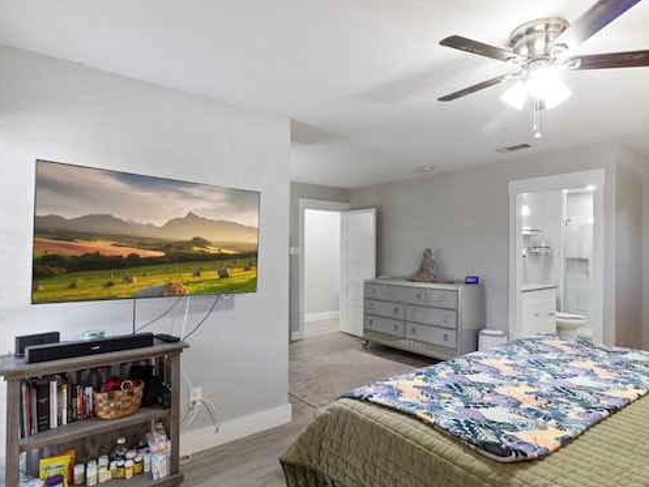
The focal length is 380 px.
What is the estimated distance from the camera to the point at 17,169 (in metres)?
2.07

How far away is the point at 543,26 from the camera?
163 cm

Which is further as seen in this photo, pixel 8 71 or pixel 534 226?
pixel 534 226

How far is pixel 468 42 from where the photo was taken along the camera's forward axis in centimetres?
143

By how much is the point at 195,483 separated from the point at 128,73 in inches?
94.3

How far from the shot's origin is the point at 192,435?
2.53 metres

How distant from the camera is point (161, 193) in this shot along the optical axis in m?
2.34

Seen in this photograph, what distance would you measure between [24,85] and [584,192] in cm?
626

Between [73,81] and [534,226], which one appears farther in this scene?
[534,226]

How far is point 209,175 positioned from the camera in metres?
2.64

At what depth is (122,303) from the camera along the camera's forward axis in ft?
7.61

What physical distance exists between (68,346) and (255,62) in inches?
67.5

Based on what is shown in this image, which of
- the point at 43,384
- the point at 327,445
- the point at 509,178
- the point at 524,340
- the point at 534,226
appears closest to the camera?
the point at 327,445

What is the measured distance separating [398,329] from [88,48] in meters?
4.04

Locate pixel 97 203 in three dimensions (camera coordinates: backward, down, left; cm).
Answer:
(-213, -21, 120)

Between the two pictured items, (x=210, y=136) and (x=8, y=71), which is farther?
(x=210, y=136)

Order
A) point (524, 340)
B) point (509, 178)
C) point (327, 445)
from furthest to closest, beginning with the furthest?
point (509, 178)
point (524, 340)
point (327, 445)

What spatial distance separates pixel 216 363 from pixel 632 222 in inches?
155

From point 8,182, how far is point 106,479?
5.33 ft

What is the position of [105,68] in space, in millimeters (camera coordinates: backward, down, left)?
(-2296, -992, 1239)

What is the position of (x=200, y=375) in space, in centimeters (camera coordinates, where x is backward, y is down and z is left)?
(-257, 88, 81)

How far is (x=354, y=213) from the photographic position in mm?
5941

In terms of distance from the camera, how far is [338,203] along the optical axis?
20.2ft
